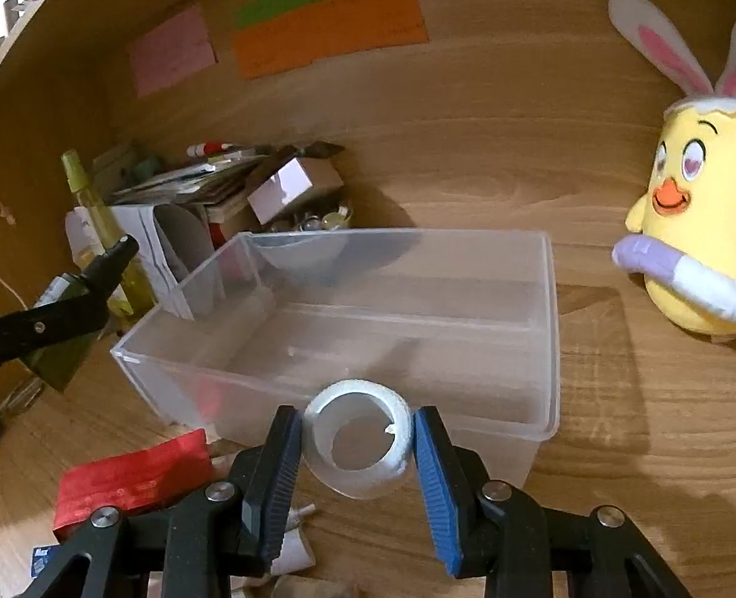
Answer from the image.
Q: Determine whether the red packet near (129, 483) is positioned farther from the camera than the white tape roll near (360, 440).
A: Yes
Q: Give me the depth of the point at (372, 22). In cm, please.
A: 29.6 cm
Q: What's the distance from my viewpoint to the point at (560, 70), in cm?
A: 26.5 cm
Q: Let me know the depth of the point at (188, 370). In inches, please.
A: 7.4 in
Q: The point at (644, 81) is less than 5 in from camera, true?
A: No
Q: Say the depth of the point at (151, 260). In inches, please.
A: 13.6 in
